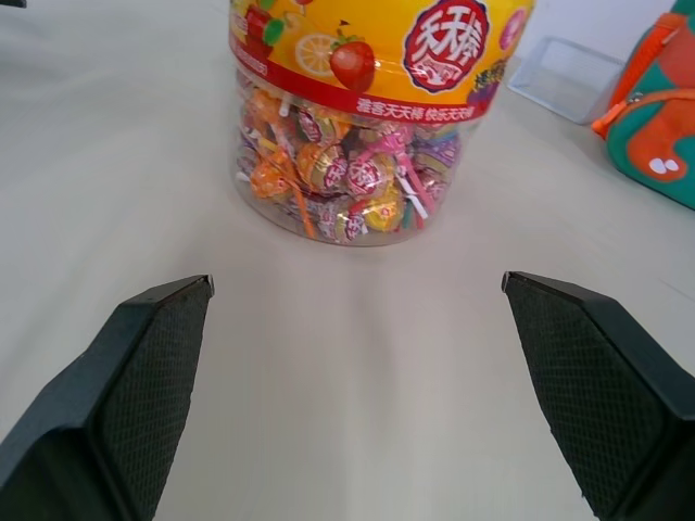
Input: What is the direct line distance between the jar at x=364, y=129 and pixel x=440, y=89? Tell me briefly.
Output: Estimated: 38 mm.
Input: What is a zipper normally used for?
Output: It is used to open and close things like bags and clothes.
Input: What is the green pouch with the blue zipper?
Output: The green pouch's zipper is orange, not blue, and it looks like a small bag.
Input: Depth estimate for the jar at x=364, y=129, please. Answer in a sentence.
Output: I'd say 198 mm.
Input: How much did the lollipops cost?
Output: Can't tell from the photo.
